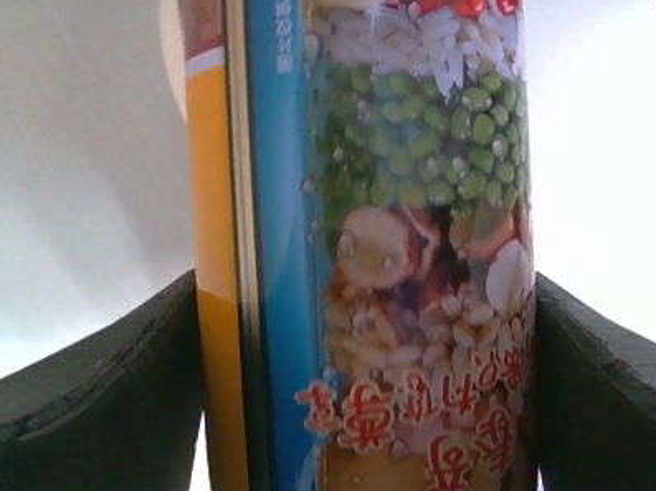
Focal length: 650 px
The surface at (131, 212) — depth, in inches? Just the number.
6.7
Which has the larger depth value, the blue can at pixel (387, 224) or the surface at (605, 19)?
surface at (605, 19)
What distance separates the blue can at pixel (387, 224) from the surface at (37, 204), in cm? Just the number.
10.8
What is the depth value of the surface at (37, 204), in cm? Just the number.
16.7
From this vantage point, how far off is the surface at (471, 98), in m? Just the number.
0.099
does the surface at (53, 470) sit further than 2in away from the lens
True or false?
true
